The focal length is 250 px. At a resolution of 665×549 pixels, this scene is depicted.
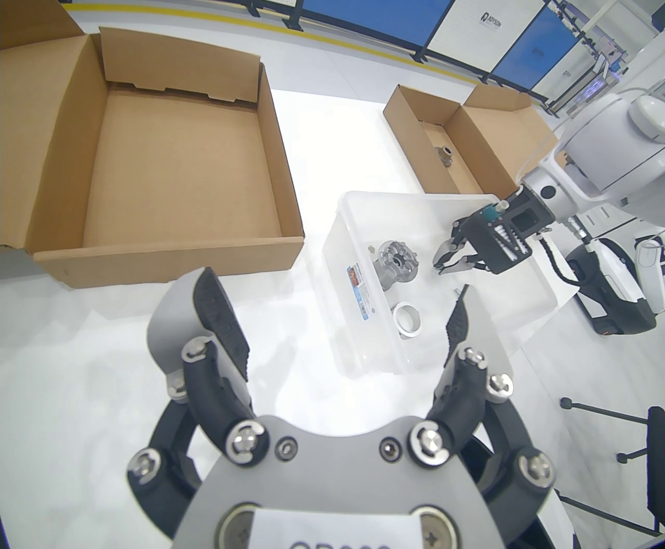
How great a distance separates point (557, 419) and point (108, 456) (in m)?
1.61

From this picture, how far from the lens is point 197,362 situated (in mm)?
76

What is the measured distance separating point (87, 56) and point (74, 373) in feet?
1.16

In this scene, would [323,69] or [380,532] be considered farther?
[323,69]

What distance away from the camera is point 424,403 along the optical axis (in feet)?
1.00

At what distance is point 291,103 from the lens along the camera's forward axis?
441 mm

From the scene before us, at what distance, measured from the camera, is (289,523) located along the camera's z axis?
1.87 inches

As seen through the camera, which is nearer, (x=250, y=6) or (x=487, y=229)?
(x=487, y=229)

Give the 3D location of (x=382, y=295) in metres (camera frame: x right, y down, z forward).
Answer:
(0.055, 0.018, 0.238)

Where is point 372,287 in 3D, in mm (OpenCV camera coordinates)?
(46, 10, 240)

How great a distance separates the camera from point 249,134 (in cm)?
37.3

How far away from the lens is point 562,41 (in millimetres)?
2123

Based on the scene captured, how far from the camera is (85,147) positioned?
25.7 cm

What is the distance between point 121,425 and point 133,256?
14.6 centimetres

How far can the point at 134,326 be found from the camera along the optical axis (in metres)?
0.23

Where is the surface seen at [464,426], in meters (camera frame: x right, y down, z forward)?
(0.037, 0.040, 0.064)

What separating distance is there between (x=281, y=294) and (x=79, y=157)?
261 mm

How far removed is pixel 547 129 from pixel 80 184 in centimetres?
92.3

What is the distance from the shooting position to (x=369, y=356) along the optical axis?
272 millimetres

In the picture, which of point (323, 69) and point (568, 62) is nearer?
point (323, 69)

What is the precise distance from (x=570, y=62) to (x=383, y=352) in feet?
14.04

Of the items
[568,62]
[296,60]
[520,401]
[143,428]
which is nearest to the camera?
[143,428]

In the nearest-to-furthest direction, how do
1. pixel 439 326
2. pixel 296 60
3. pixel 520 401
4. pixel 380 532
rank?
pixel 380 532 → pixel 439 326 → pixel 520 401 → pixel 296 60
